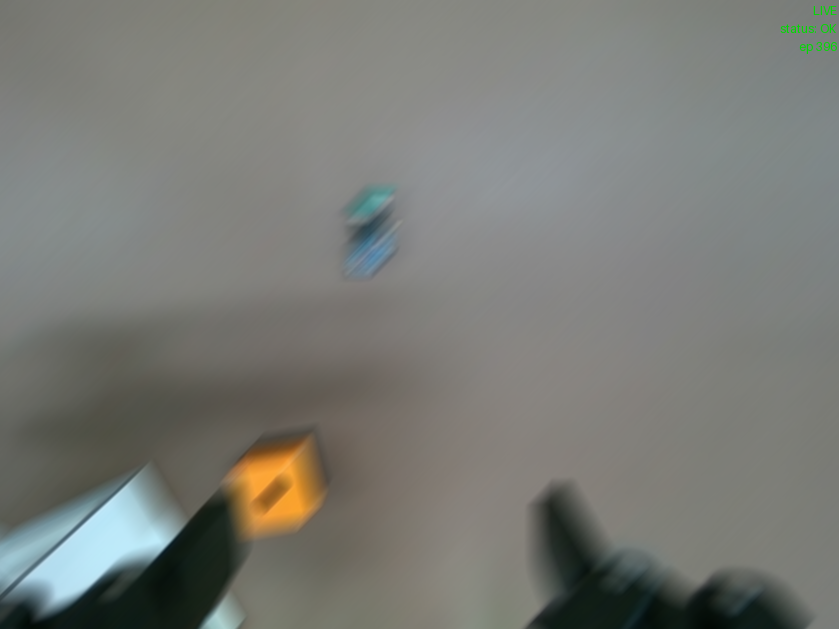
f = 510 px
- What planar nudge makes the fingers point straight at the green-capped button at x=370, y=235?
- left by 42 millimeters and up by 102 millimeters
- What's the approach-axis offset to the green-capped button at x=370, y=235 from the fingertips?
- 401 millimeters
